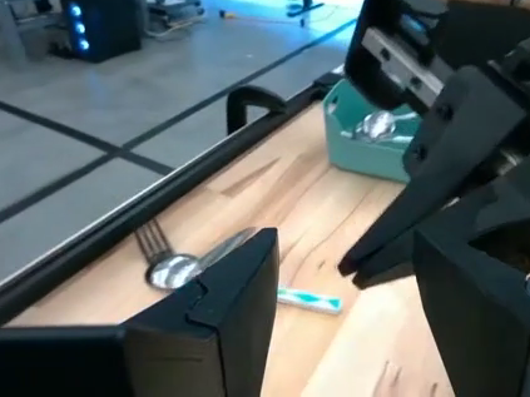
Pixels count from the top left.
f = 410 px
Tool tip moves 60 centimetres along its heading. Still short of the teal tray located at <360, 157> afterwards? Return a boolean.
False
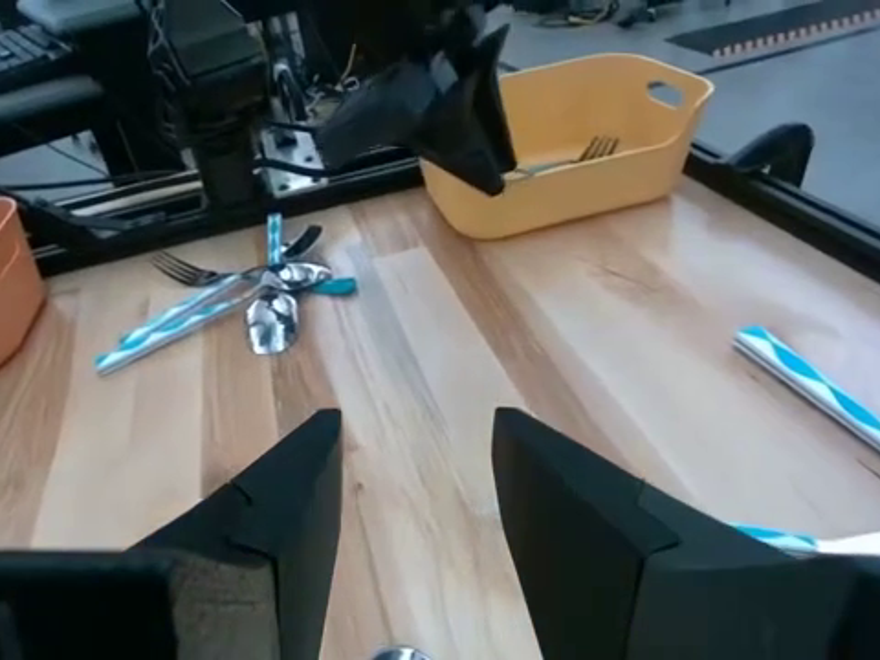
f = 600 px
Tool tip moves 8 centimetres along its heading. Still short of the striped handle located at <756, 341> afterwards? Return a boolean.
True
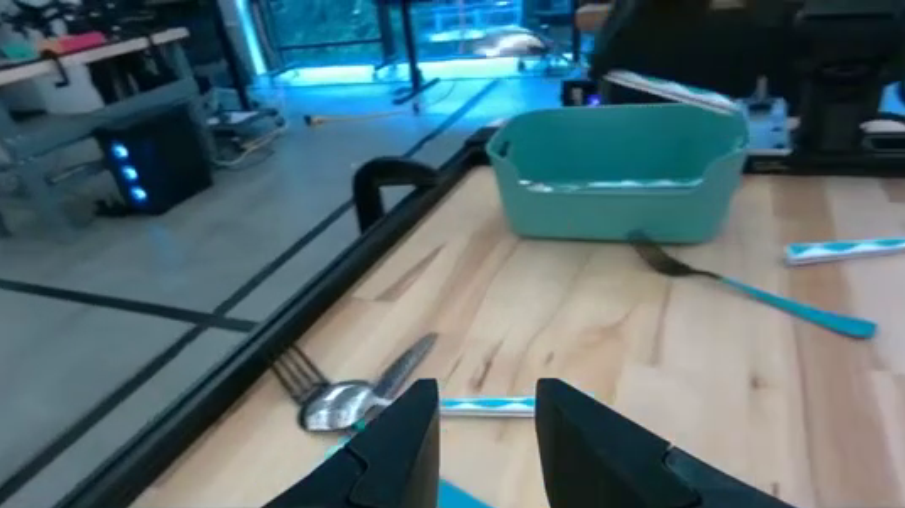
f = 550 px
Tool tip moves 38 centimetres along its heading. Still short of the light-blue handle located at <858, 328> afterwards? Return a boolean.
False
